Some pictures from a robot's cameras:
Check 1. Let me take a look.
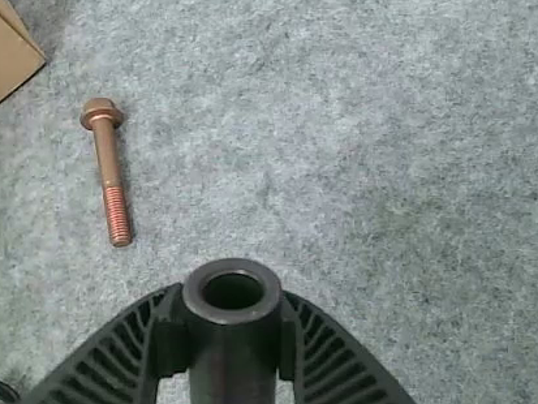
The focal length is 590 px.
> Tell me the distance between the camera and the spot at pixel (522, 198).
Depth: 8.9 inches.
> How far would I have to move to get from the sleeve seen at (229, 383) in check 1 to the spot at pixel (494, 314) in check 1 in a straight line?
I'd say 5.0 inches.
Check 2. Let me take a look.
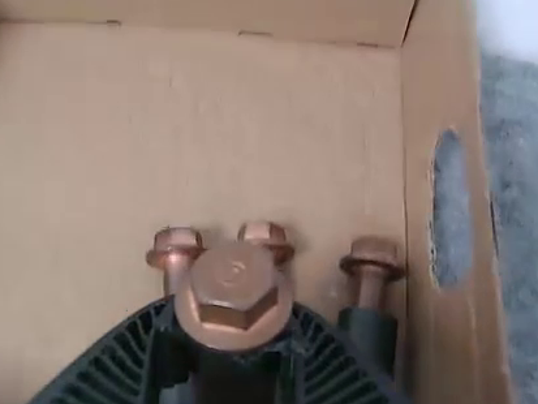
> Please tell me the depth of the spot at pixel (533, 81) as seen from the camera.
Approximately 9.8 inches.
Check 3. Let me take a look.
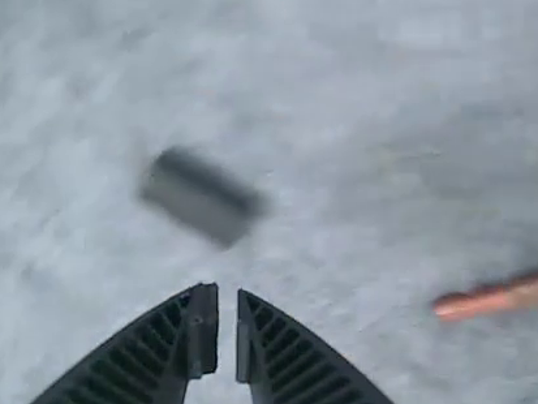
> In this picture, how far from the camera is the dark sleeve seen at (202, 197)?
I'd say 7.5 inches.
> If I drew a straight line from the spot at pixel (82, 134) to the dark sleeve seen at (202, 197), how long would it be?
Close to 1.7 inches.
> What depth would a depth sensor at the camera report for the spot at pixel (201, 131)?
It's about 7.5 inches away.
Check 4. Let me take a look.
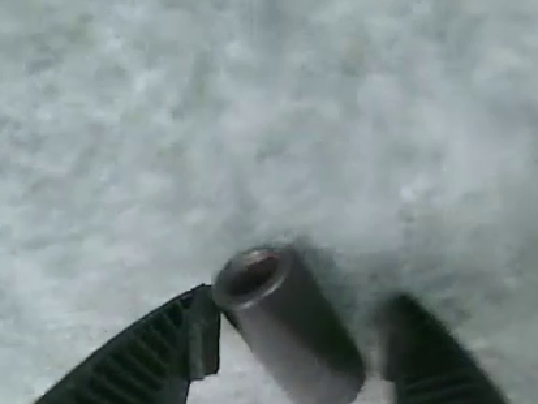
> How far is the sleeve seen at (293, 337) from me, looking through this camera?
4.5 inches, roughly.
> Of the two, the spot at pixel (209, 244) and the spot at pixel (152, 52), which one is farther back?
The spot at pixel (209, 244) is deeper.
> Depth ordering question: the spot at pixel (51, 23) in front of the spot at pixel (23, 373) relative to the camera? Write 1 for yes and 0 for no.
1
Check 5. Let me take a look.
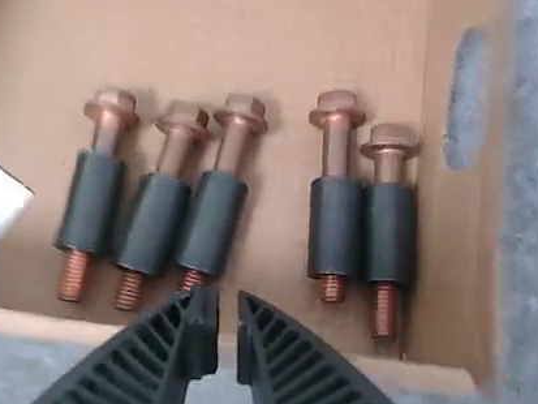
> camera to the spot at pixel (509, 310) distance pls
About 8.5 inches.
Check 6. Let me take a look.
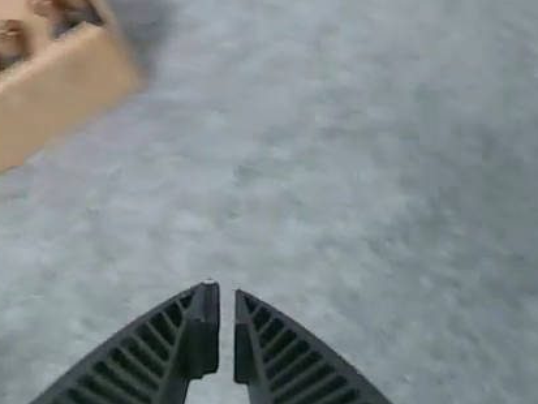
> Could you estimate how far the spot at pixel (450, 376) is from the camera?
Looks like 11.6 inches.
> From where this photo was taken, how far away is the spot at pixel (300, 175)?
It's about 13.5 inches away.
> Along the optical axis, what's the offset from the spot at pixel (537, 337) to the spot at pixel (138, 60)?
Around 3.7 inches deeper.
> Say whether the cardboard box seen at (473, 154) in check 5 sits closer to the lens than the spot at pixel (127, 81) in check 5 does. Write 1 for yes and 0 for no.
1
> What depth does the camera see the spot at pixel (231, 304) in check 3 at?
Looks like 8.6 inches.
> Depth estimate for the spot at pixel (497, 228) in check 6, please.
I'd estimate 12.3 inches.
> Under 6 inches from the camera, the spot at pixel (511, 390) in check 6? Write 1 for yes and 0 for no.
0
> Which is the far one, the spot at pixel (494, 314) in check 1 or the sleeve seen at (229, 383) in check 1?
The spot at pixel (494, 314) in check 1, it's more distant.
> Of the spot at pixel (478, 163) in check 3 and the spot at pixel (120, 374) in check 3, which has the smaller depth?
the spot at pixel (120, 374) in check 3
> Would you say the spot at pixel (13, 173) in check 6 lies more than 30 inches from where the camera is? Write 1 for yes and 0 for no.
0
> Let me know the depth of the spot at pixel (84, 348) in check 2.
Depth: 7.5 inches.
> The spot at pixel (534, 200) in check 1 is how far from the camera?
It's about 8.9 inches away.
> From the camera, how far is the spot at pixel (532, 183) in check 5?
The camera is 9.0 inches from the spot at pixel (532, 183) in check 5.
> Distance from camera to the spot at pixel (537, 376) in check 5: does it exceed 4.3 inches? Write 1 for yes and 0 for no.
1
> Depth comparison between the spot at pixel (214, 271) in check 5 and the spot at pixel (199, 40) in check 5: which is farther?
The spot at pixel (199, 40) in check 5 lies farther out.
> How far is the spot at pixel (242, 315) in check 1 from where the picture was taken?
4.5 inches.
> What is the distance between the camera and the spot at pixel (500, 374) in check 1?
It's 8.1 inches away.
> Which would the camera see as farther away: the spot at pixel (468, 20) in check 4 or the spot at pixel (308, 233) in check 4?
The spot at pixel (308, 233) in check 4, I'd say.
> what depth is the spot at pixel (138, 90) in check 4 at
About 3.9 inches.
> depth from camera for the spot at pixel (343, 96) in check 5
Estimated at 8.5 inches.
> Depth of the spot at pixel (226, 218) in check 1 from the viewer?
Somewhere near 10.2 inches.
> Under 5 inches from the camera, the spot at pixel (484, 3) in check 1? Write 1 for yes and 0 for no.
0
